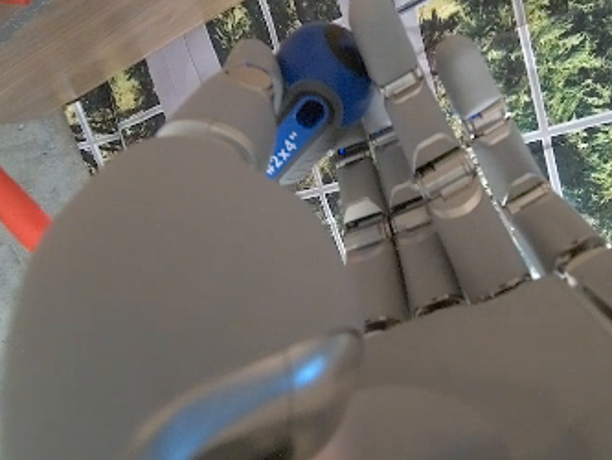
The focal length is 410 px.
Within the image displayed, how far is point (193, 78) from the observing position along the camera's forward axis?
2.339 ft

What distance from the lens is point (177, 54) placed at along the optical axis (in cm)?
71.4

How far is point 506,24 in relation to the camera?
1.393 feet

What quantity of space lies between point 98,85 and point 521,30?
741 mm

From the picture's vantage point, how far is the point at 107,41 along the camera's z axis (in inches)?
23.86

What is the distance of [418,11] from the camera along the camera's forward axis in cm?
47.6

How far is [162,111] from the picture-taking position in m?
0.78

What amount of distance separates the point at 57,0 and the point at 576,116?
0.56m

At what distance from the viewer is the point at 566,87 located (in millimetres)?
412

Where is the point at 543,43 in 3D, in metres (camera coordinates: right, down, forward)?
(0.267, -0.194, 0.410)

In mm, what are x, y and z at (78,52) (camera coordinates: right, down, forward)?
(-303, -226, 616)

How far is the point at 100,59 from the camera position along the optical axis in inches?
26.77

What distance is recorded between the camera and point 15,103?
2.546 ft

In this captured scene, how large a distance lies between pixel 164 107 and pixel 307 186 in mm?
306

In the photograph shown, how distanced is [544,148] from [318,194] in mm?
336

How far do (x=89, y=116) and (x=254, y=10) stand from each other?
1.511 feet

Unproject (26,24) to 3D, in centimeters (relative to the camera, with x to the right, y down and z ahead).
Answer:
(-28.2, -19.8, 47.4)
